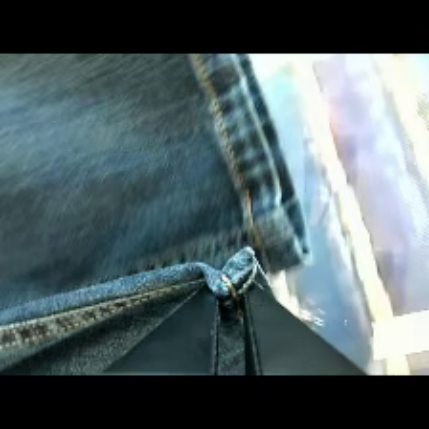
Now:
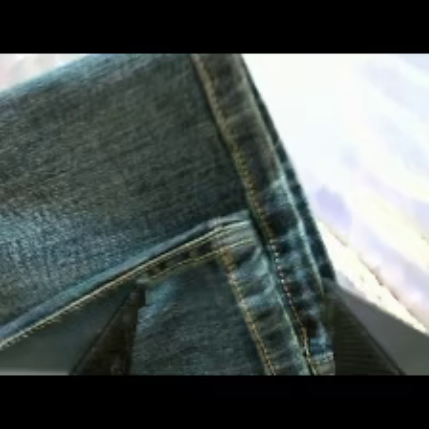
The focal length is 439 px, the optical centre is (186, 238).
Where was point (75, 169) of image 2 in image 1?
out of view
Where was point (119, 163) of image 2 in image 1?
out of view
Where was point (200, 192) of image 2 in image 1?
out of view
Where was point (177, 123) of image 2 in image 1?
out of view
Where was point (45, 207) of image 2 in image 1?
out of view
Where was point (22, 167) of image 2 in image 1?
out of view
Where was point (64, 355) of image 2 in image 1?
on the gripper
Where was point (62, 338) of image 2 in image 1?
on the gripper
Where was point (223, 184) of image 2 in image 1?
out of view
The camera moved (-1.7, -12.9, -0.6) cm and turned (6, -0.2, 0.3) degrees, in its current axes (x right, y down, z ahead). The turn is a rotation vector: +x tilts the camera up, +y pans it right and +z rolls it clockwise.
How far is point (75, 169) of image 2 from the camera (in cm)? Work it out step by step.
Match in image 1: out of view, so can't triangulate
Depth by eye ≈ 22.2 cm
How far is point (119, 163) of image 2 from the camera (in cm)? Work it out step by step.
Match in image 1: out of view, so can't triangulate
Depth by eye ≈ 22.1 cm
